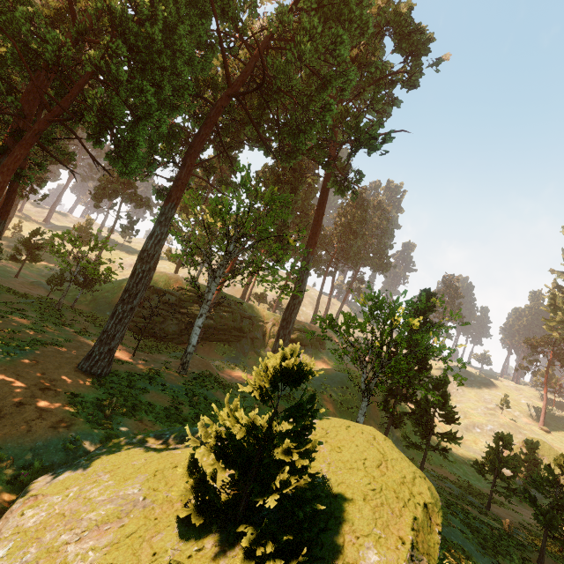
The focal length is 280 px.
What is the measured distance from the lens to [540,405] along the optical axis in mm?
58438

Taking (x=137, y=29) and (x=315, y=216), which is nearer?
(x=137, y=29)

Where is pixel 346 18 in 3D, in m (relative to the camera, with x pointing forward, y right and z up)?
(19.92, 4.58, 18.65)

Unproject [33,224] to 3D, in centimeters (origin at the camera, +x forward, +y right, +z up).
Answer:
(6819, -5998, 1396)

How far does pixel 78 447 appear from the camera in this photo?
31.6 feet

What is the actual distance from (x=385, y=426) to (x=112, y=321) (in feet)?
98.0

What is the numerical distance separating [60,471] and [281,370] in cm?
722

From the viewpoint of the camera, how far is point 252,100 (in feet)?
96.7

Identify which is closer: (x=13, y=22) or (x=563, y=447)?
(x=13, y=22)

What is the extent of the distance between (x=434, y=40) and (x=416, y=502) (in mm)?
34046

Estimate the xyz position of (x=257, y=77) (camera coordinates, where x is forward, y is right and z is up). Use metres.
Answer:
(21.11, -1.81, 15.34)

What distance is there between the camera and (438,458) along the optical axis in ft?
101

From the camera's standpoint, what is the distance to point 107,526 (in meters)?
5.62

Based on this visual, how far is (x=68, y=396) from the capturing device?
12242mm

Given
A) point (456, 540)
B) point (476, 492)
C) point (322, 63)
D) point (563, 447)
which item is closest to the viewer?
point (456, 540)

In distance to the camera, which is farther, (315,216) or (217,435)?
(315,216)

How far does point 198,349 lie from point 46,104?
2764 centimetres

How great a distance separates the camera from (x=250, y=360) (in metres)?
37.0

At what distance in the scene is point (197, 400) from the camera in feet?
57.1

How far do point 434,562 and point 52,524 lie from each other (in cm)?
771

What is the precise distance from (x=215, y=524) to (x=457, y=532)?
51.6 feet

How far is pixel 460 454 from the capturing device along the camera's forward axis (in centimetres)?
3394

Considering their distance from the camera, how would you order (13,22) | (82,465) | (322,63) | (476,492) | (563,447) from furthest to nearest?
(563,447)
(476,492)
(322,63)
(13,22)
(82,465)
